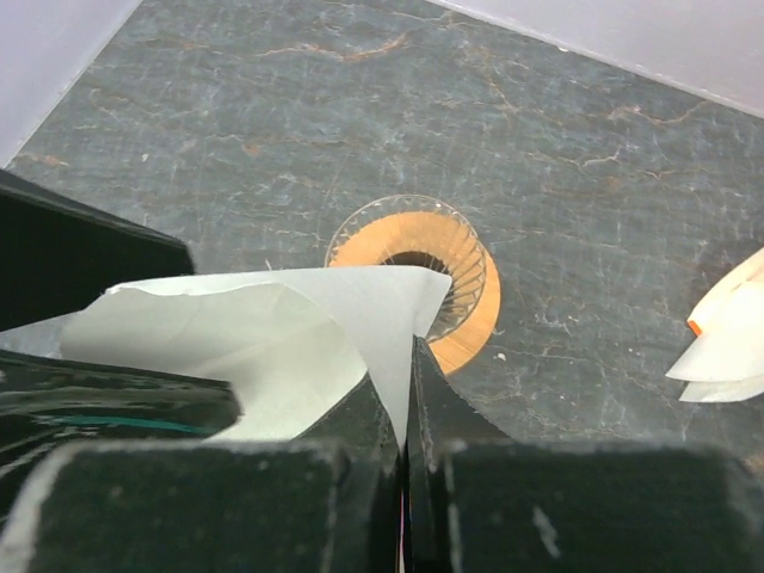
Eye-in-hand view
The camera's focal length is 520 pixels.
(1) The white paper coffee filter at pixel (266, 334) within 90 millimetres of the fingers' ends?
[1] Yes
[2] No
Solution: 1
